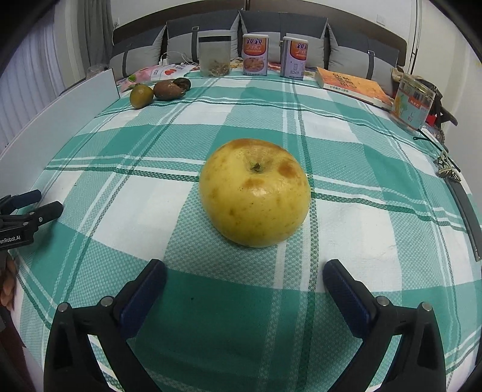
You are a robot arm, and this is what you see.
The book @ [369, 91] has a depth from the camera of 13 in.
Width-wise, the large yellow fruit @ [253, 187] comes in at 2 in.
The camera is separated from the large yellow fruit @ [253, 187] by 3 in.
